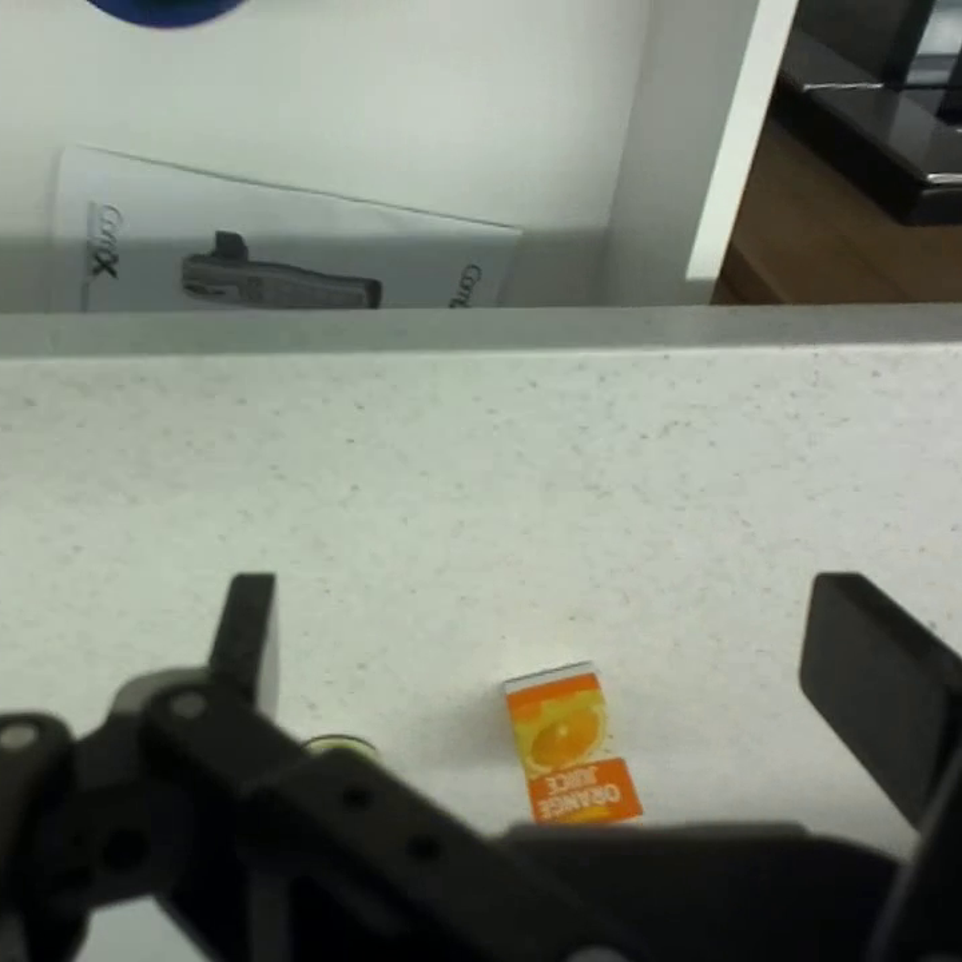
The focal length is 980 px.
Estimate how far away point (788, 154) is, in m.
0.51
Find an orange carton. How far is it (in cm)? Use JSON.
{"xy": [577, 776], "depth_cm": 37.4}
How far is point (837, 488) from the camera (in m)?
0.36
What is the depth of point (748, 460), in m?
0.35
